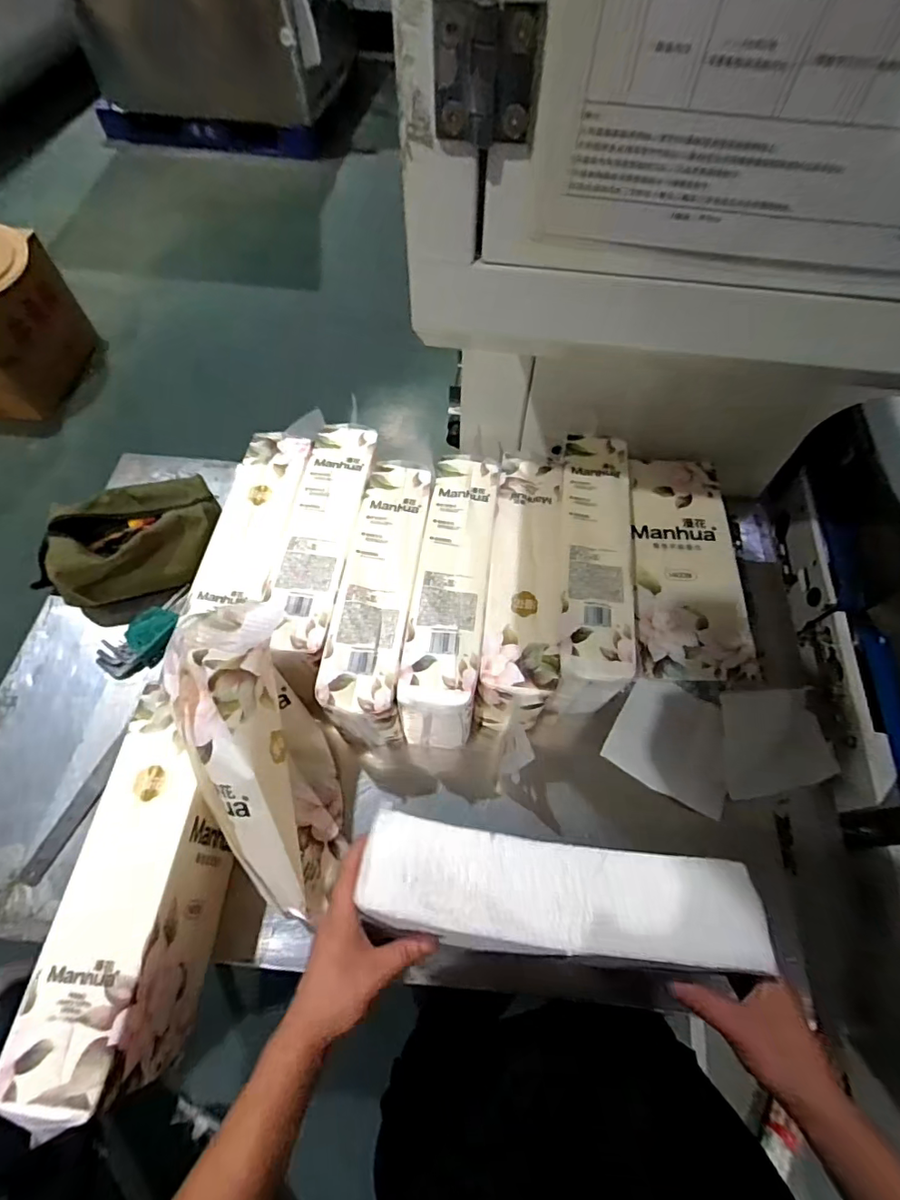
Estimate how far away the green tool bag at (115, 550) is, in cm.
81.1
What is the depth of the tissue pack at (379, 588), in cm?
69.7
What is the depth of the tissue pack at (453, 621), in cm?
70.1
